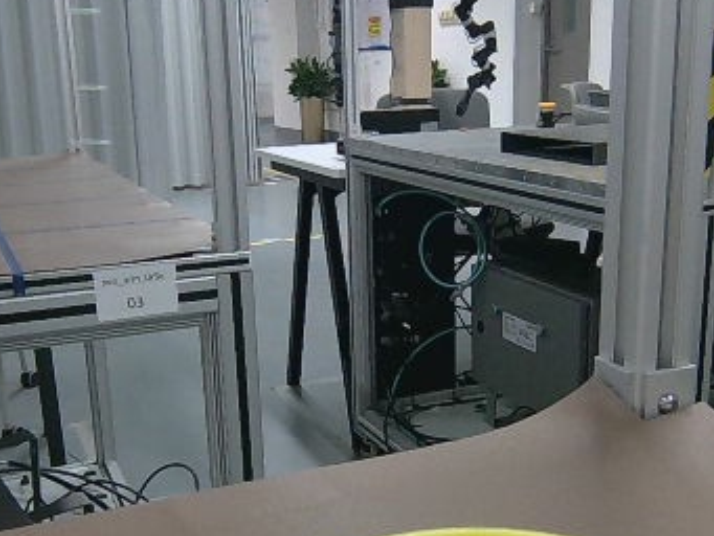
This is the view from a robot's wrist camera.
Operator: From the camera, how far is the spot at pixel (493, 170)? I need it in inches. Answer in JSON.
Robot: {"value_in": 69.2}
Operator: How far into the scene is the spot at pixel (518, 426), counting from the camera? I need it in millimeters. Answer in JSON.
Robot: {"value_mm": 440}
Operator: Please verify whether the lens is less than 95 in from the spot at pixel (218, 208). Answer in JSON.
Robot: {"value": true}
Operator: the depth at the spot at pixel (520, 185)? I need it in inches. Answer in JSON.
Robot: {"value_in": 65.5}
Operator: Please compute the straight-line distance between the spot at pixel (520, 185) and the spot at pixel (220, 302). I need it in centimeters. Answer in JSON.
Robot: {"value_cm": 78.9}
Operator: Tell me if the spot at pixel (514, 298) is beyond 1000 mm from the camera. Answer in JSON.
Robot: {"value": true}
